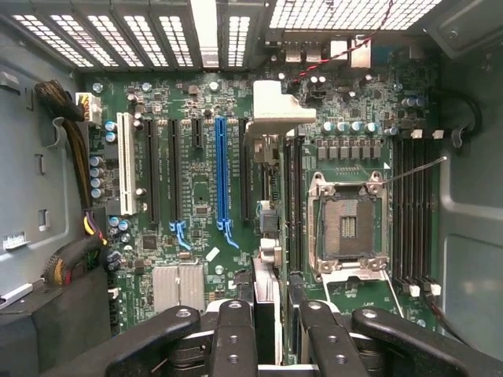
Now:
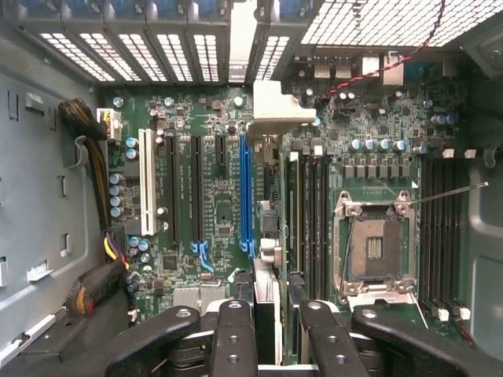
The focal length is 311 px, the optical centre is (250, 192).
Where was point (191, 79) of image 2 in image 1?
[166, 65]
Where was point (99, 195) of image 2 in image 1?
[80, 176]
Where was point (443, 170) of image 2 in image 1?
[414, 151]
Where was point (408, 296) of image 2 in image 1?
[381, 273]
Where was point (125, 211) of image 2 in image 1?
[106, 193]
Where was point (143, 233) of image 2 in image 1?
[122, 213]
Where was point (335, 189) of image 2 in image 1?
[309, 170]
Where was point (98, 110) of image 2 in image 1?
[77, 94]
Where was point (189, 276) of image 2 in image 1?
[169, 255]
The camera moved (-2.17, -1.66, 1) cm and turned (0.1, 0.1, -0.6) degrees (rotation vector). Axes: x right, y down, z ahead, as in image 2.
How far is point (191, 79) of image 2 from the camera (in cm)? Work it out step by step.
Match in image 1: (166, 65)
Lens distortion: small
Corrected for the turn = (166, 65) rotated by (-0.1, -0.1, 0.6) degrees = (167, 65)
Parallax in x = 167 - 191 = -24 px
Pixels from centre = 167 - 250 = -83 px
Depth = (focal length * move right - pixels from centre * move ahead) / parallax = (311 * (-2.17) - (-83) * 1) / (-24) = (-674.87 - (-83)) / (-24) = -591.87 / (-24) = 24.7 cm
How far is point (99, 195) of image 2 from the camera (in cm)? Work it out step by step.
Match in image 1: (80, 176)
Lens distortion: small
Corrected for the turn = (80, 176) rotated by (-0.1, -0.1, 0.6) degrees = (79, 175)
Parallax in x = 79 - 99 = -20 px
Pixels from centre = 79 - 250 = -171 px
Depth = (focal length * move right - pixels from centre * move ahead) / parallax = (311 * (-2.17) - (-171) * 1) / (-20) = (-674.87 - (-171)) / (-20) = -503.87 / (-20) = 25.2 cm
